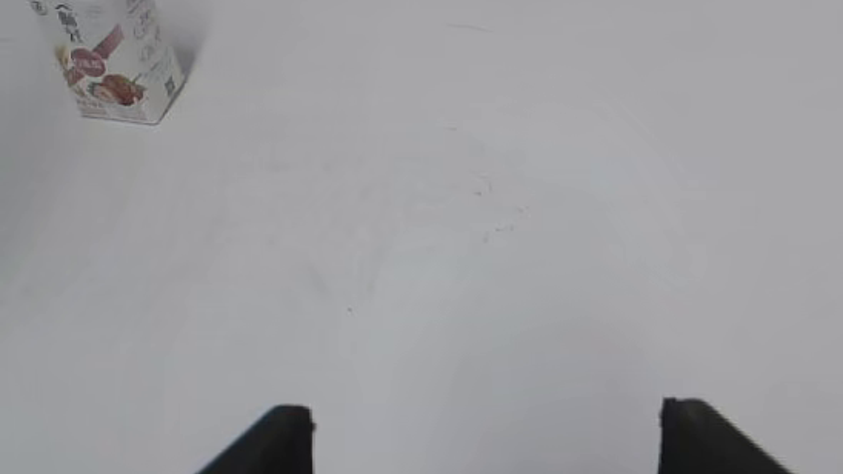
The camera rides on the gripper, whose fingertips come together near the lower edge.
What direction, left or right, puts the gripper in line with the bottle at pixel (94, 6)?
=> Left.
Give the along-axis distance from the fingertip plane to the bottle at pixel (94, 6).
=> Around 356 millimeters.
